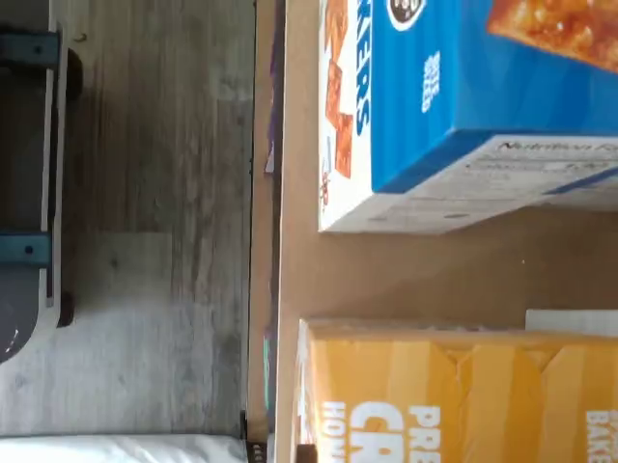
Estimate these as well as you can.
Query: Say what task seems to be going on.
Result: Possibly picking up or arranging food boxes
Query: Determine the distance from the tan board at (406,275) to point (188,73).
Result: 85.4 cm
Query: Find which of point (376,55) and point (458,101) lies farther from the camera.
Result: point (376,55)
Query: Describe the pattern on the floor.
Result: The floor has a greyish-brown wood-grain plank pattern.
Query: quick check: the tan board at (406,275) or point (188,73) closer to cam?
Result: the tan board at (406,275)
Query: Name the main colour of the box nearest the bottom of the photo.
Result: It is mainly yellow-orange.
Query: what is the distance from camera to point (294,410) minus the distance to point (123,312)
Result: -69.1 cm
